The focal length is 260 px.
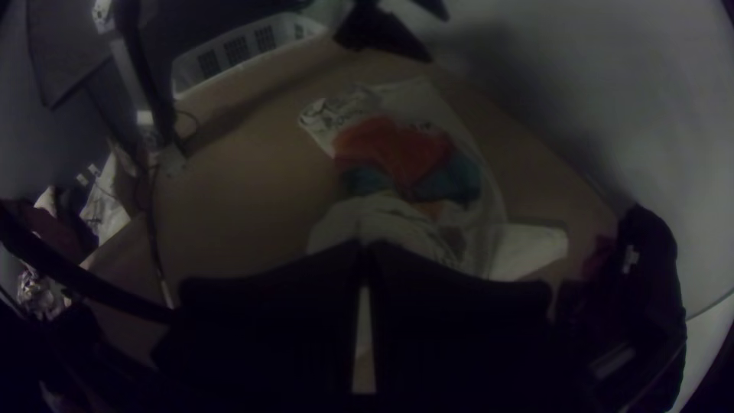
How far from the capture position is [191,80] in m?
0.864

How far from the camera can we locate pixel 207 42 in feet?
2.802

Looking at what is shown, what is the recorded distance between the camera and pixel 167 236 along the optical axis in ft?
1.180

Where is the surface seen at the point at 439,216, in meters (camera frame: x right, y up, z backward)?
(0.106, -0.062, -0.378)

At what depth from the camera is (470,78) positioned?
718 millimetres

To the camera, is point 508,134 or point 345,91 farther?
point 345,91

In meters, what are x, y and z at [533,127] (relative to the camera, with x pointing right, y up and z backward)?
(0.454, 0.132, -0.609)

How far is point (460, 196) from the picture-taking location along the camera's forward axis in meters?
0.401

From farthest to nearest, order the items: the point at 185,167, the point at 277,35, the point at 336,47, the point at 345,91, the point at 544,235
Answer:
the point at 277,35 > the point at 336,47 > the point at 345,91 > the point at 185,167 > the point at 544,235

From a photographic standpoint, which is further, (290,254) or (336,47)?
(336,47)

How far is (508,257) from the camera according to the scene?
0.311 meters

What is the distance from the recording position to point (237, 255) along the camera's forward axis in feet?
1.142

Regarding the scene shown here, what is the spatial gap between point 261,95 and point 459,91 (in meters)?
0.475

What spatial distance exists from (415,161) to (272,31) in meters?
0.961

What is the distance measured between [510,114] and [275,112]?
534 millimetres

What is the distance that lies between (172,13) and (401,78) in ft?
4.010

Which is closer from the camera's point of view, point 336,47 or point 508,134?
point 508,134

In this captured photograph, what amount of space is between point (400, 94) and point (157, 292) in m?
0.626

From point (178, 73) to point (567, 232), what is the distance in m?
1.277

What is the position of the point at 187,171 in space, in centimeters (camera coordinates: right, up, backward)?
(-36.7, 0.8, -44.5)

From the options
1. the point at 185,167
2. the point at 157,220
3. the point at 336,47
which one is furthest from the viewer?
the point at 336,47

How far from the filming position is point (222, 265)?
338mm

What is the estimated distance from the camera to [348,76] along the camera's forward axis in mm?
617
